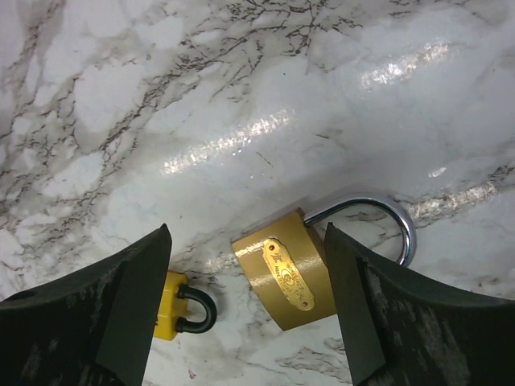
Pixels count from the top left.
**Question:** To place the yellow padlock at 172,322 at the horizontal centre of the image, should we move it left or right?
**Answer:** right

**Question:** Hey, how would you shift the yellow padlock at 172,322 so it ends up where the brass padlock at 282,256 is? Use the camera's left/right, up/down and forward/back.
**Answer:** right 7.3 cm; up 5.2 cm; back 3.3 cm

